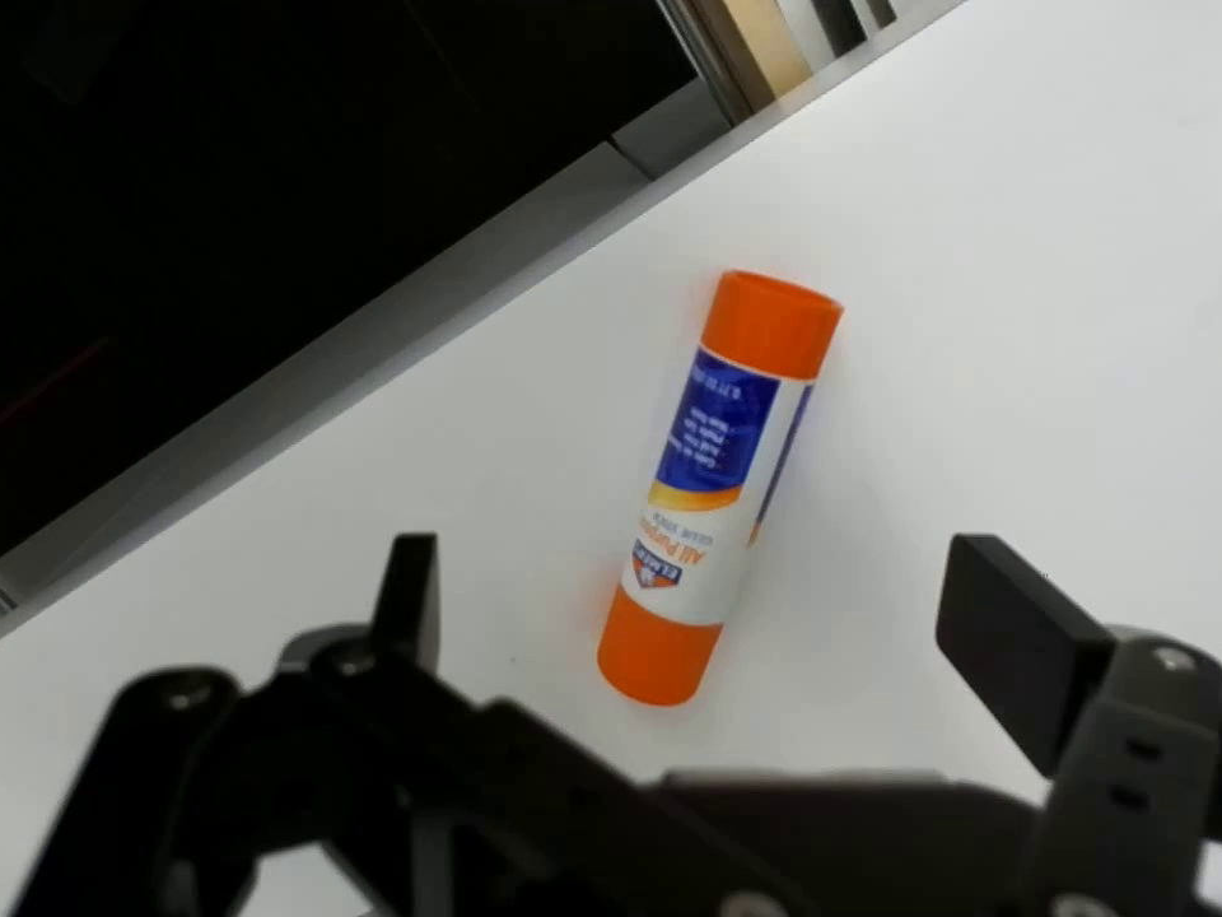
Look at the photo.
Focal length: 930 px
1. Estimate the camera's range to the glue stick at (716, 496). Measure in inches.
About 7.8 inches from the camera.
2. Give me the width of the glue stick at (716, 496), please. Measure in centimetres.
Looks like 2.5 centimetres.
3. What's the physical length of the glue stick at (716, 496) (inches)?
4.0 inches or so.
